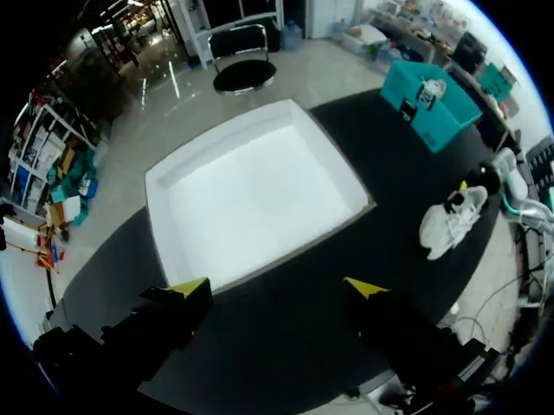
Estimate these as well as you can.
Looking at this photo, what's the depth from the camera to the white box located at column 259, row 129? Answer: 407 mm
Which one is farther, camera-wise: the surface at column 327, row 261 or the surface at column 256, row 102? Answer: the surface at column 256, row 102
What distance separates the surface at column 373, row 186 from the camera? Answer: 384 mm
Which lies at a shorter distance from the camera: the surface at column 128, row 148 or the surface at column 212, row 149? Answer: the surface at column 212, row 149
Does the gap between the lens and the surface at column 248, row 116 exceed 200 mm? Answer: yes
